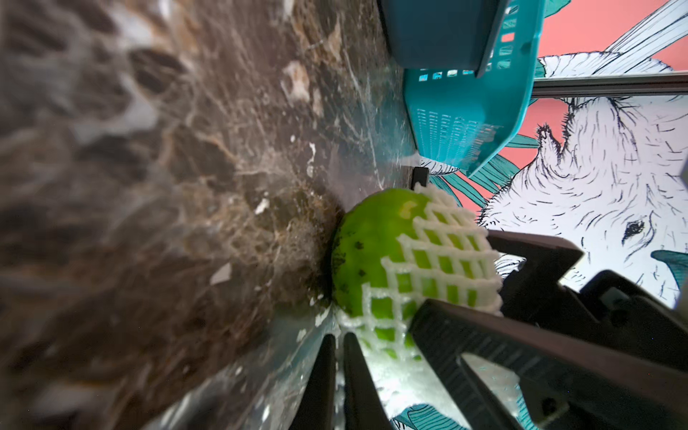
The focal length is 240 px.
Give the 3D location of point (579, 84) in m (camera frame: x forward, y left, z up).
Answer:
(0.599, -0.602, 0.289)

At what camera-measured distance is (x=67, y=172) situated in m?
0.032

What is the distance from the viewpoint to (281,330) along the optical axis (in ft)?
0.291

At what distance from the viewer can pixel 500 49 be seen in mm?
207

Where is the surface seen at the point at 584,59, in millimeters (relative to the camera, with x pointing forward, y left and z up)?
(549, -563, 318)

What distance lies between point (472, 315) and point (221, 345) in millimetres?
73

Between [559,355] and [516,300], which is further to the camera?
[516,300]

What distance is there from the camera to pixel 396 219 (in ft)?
0.321

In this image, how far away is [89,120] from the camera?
34 millimetres

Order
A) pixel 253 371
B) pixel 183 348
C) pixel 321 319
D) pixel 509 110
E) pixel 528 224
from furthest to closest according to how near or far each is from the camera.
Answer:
pixel 528 224 > pixel 509 110 > pixel 321 319 > pixel 253 371 > pixel 183 348

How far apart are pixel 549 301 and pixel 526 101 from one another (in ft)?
0.469

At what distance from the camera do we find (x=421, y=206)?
10.3 cm

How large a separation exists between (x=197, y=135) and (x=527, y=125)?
0.829m

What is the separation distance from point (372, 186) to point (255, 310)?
0.444 ft

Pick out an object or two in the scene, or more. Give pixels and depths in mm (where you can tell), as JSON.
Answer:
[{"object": "foam net", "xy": [439, 260]}, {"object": "custard apple", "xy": [371, 253], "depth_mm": 95}]

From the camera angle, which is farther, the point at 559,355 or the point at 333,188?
the point at 333,188

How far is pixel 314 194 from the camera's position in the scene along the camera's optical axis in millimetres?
100

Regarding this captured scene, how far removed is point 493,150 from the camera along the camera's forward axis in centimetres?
27.3
